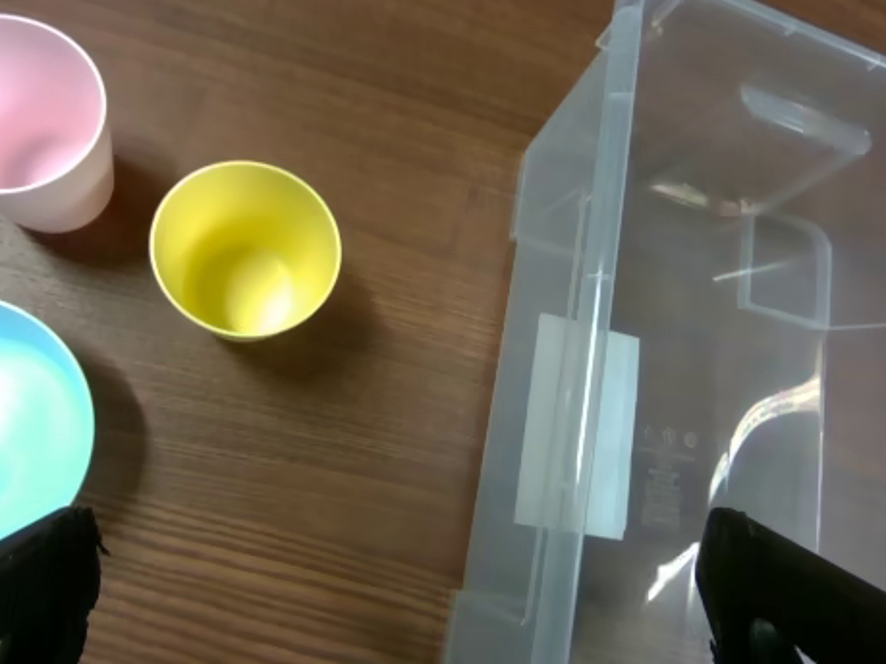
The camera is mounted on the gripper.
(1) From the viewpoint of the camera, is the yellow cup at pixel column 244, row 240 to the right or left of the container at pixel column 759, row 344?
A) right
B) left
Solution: B
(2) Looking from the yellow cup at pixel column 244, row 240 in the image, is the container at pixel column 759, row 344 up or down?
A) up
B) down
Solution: B
